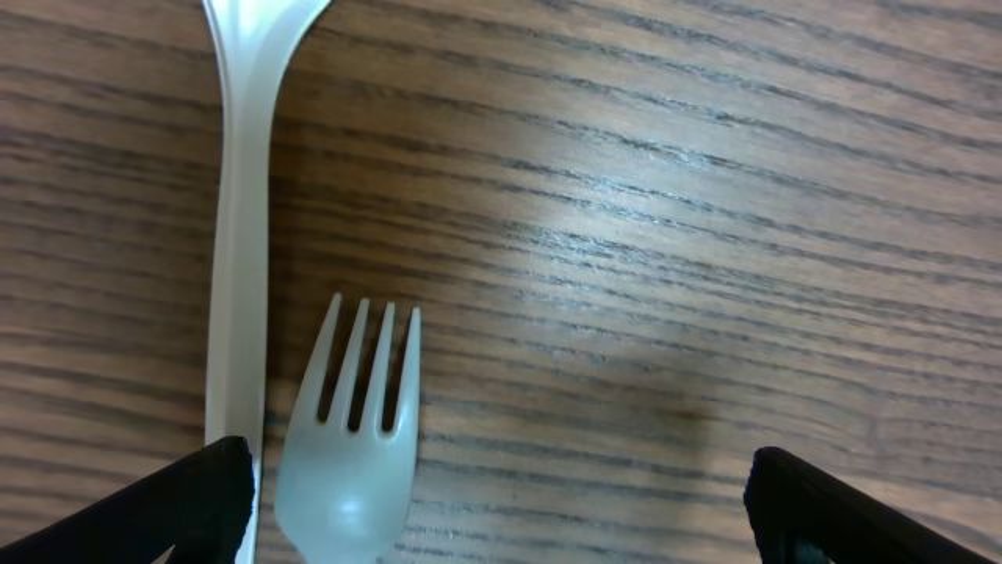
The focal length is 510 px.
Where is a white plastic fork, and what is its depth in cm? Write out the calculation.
Location: (346, 469)
Edge pixels: (290, 423), (416, 443)
Span in the image = √((416 − 290)² + (443 − 423)²) = 128 px
Physical span ≈ 2.5 cm
Distance from the camera = focal length × physical span ÷ span in the image = 510 × 2.5 ÷ 128 = 10.0 cm
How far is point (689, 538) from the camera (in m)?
0.115
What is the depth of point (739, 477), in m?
0.113
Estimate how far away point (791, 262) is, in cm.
10.5
